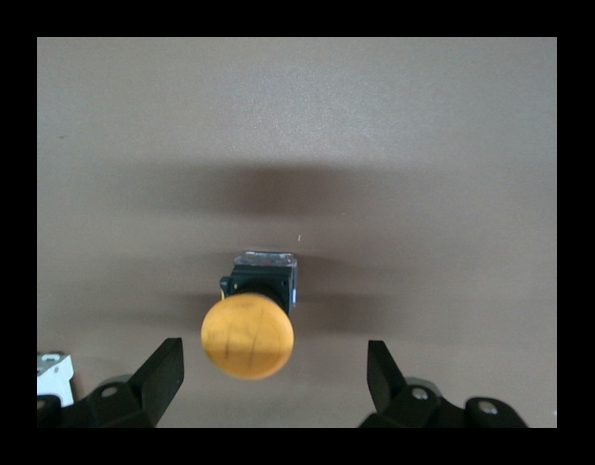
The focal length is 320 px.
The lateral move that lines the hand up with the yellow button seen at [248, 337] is 0.009m left.
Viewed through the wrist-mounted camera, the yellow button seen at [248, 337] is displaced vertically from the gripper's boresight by 0.024m up.
